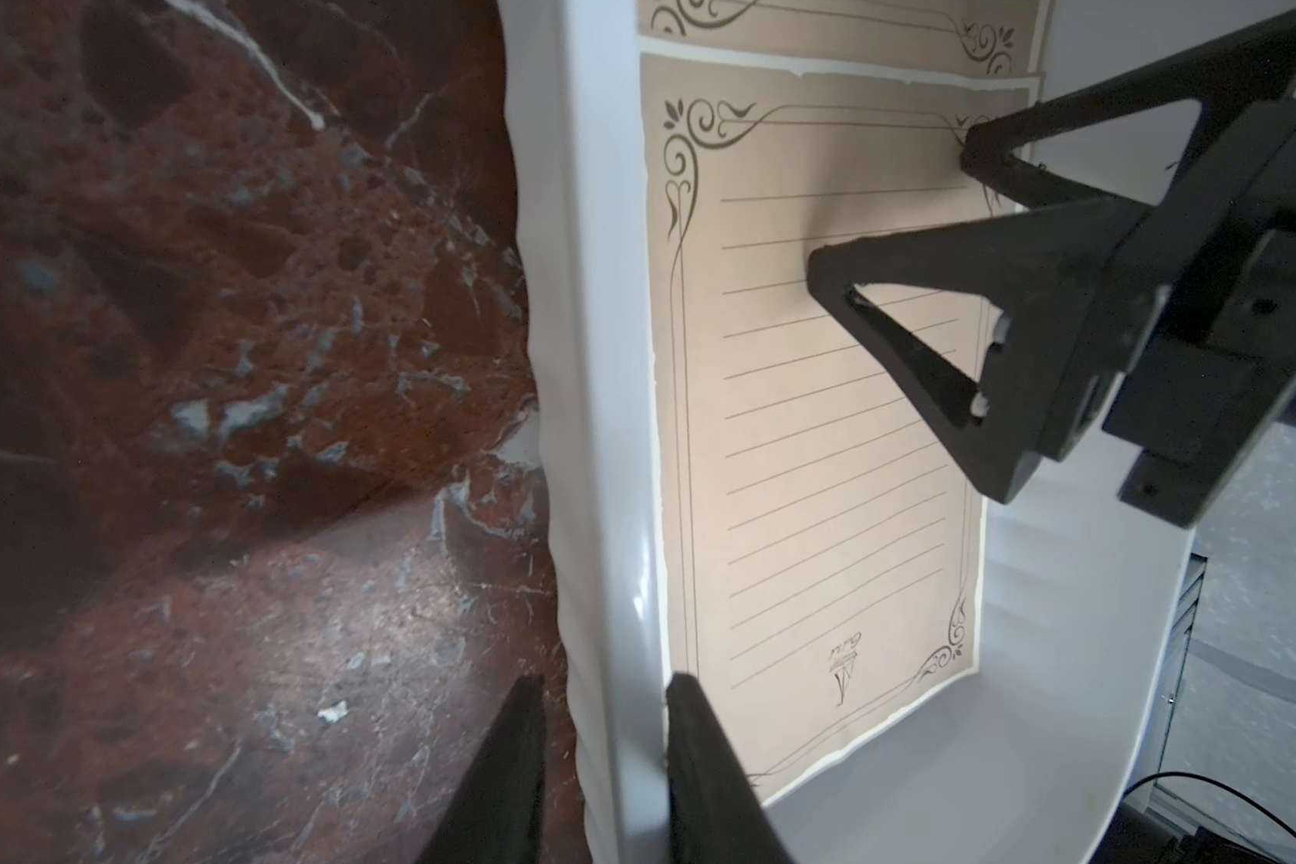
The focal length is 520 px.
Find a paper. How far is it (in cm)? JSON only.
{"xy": [817, 498], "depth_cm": 18.9}
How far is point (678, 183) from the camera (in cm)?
13.9
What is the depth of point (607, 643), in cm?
7.7
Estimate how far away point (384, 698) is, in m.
0.130
